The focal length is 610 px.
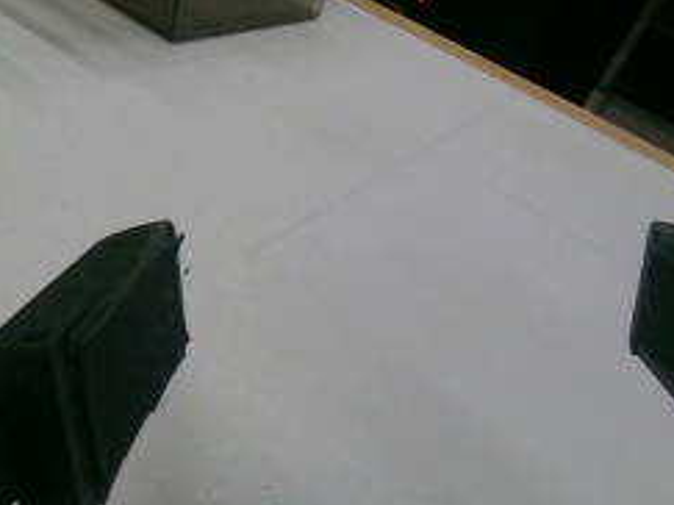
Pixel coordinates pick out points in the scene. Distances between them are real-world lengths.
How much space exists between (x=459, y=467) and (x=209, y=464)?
0.217ft

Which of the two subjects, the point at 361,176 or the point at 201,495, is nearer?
the point at 201,495

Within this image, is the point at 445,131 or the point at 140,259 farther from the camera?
the point at 445,131

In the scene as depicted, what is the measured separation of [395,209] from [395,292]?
2.02 inches

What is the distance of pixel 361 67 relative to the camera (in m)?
0.358

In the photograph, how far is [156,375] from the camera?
0.088 meters

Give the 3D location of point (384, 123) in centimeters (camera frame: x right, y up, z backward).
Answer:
(2.5, 6.7, -30.9)

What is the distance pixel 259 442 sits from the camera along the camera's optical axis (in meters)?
0.152

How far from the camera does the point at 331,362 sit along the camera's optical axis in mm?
178

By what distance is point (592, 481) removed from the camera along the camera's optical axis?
0.564ft

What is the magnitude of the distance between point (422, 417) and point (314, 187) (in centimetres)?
10.9

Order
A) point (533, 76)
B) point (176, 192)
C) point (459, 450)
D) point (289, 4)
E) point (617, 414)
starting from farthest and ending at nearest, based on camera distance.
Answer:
1. point (533, 76)
2. point (289, 4)
3. point (176, 192)
4. point (617, 414)
5. point (459, 450)

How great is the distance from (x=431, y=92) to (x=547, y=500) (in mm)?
254

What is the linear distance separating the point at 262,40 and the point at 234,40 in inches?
0.67

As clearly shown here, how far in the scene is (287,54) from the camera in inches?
13.45

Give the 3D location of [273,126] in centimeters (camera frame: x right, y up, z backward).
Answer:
(-2.9, 5.8, -27.5)

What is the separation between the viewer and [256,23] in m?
0.353

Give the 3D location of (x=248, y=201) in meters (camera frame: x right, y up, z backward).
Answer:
(-0.033, 0.019, -0.226)

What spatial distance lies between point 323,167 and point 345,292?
0.248 feet

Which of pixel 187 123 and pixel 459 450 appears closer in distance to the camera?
pixel 459 450

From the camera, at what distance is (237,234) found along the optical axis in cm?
20.9

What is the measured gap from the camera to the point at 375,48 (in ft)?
1.274

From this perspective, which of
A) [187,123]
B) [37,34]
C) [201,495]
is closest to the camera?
[201,495]
